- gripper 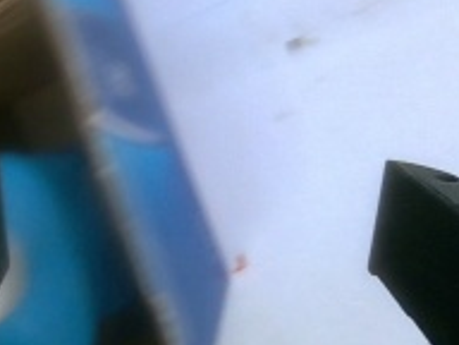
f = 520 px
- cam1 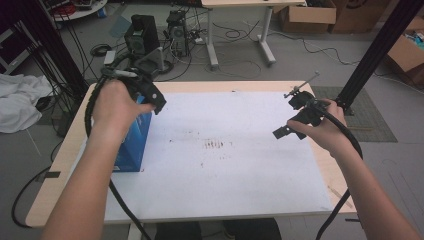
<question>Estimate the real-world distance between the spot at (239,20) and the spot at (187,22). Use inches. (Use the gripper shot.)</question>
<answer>1.2</answer>
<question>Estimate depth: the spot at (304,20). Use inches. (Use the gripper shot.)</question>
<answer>12.3</answer>
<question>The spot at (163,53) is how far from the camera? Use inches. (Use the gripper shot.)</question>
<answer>12.4</answer>
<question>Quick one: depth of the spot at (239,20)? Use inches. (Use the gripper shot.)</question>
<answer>12.3</answer>
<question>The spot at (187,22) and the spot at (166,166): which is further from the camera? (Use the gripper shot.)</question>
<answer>spot at (187,22)</answer>
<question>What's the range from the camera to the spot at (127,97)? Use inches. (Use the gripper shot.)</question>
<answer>8.6</answer>
